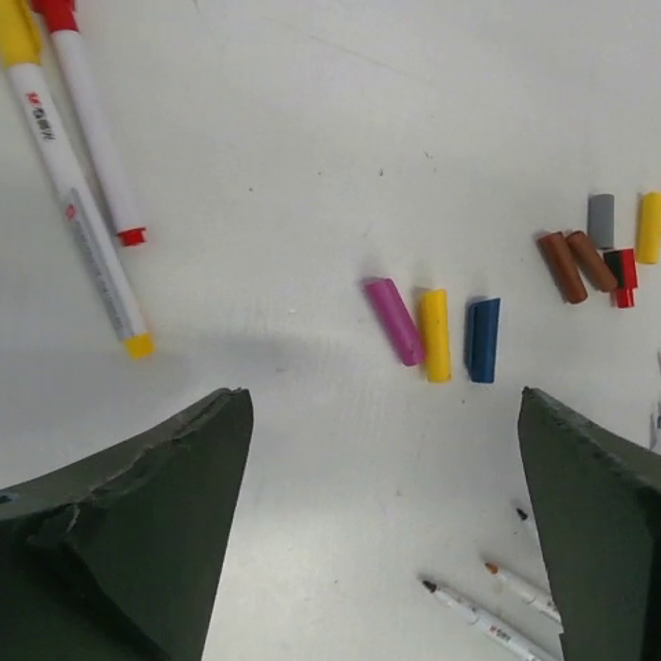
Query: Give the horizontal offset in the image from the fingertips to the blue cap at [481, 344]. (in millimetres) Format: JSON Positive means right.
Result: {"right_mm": 46}
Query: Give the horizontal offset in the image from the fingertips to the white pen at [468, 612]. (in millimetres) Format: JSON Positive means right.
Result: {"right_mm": 42}
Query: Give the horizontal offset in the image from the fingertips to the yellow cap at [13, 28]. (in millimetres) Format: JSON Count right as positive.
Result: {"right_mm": -117}
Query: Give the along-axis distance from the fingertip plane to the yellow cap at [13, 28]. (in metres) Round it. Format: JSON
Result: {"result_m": 0.10}
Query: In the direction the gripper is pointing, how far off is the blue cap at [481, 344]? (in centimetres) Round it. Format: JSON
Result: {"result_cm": 8}
